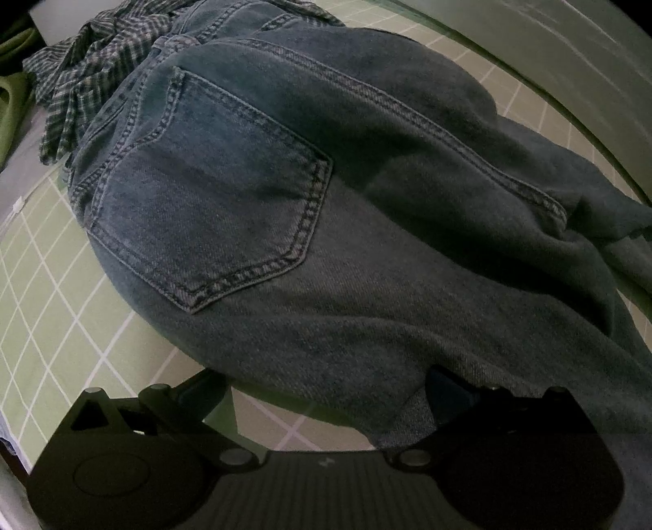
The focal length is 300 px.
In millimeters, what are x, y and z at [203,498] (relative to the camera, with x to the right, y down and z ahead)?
(-24, 38, 43)

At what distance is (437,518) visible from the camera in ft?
0.128

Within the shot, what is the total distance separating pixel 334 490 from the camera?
0.049 m

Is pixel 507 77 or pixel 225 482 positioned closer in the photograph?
pixel 225 482

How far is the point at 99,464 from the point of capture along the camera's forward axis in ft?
0.142

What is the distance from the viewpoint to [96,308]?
0.148 metres

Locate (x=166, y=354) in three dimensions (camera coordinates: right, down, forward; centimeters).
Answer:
(-8.9, 3.3, 14.4)

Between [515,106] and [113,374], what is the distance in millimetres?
396

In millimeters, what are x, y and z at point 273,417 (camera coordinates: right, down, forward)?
(-28, 61, 136)

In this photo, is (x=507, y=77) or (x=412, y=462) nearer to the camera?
(x=412, y=462)

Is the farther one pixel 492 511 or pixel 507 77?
pixel 507 77

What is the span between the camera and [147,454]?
0.170 feet

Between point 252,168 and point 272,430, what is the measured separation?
0.443 feet

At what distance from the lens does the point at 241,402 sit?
13.8 cm

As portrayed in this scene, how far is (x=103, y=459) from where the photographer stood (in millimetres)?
46

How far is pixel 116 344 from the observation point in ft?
0.469

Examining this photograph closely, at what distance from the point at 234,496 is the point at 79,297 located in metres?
0.187

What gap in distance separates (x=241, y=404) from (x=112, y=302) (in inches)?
4.08

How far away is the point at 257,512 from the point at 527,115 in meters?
0.342

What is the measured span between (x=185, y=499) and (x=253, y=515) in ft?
0.045

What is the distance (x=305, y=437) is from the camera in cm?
13.3
